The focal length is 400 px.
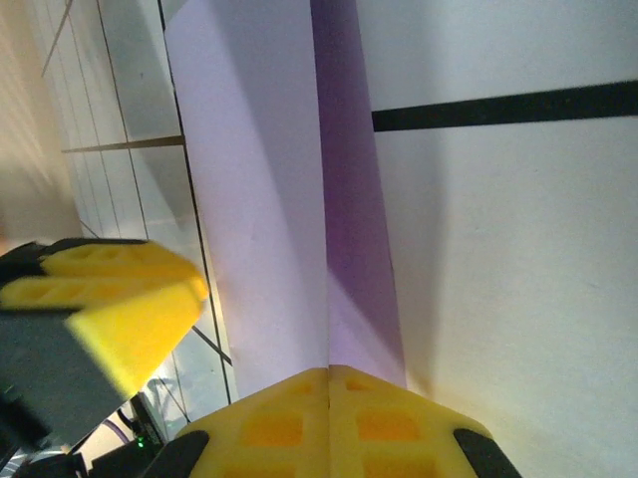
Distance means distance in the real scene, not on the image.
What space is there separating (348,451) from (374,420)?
0.014 meters

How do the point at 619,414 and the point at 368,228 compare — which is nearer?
the point at 619,414

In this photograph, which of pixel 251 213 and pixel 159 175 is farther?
pixel 159 175

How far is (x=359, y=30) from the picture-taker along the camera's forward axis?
7.4cm

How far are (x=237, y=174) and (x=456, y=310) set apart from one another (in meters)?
0.084

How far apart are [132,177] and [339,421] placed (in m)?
0.232

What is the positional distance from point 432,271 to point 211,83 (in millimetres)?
97

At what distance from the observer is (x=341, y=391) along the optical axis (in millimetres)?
76

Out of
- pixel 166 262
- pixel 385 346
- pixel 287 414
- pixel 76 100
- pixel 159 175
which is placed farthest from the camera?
pixel 76 100

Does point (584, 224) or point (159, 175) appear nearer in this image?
point (584, 224)

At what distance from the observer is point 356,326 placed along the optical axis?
0.097 meters

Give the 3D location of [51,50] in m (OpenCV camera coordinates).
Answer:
(-0.277, -0.200, 0.404)

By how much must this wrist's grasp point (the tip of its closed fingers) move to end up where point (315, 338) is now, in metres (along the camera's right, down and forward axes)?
(-0.003, -0.007, 0.020)

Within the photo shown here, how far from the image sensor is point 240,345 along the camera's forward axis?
165 millimetres

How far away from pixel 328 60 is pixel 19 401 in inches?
5.95

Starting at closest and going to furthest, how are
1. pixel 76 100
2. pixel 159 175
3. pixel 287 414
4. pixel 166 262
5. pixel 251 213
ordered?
1. pixel 287 414
2. pixel 251 213
3. pixel 166 262
4. pixel 159 175
5. pixel 76 100

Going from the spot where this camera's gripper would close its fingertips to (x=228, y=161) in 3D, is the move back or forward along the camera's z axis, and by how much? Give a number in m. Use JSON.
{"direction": "forward", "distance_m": 0.039}

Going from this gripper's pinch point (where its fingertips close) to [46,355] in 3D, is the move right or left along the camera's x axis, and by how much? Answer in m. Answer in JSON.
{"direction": "left", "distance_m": 0.087}

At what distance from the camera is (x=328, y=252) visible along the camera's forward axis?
9.8cm

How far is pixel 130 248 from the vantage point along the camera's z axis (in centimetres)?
16.4

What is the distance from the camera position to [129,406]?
505 mm

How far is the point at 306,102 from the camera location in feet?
0.298

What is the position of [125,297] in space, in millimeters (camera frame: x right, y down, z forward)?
(-64, 18, 130)

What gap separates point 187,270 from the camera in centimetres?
15.0

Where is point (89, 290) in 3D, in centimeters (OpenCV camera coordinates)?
(-7.8, 1.6, 13.2)

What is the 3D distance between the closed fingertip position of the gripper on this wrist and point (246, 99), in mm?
81

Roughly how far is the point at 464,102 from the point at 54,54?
476 mm
